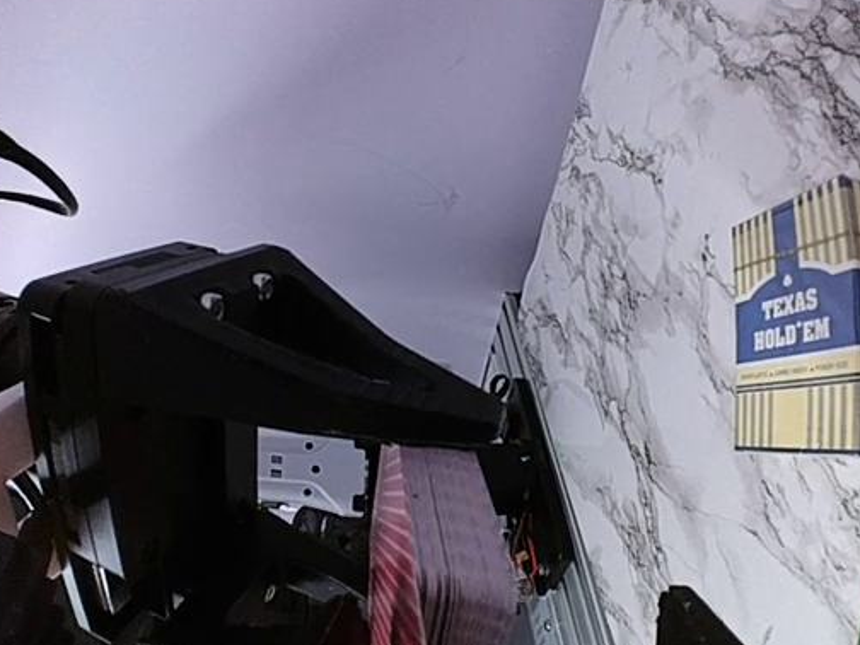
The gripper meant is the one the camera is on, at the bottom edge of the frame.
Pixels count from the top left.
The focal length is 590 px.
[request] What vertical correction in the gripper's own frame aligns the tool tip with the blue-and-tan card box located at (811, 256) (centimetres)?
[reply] up: 3.0
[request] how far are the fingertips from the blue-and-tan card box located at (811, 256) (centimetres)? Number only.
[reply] 15.3
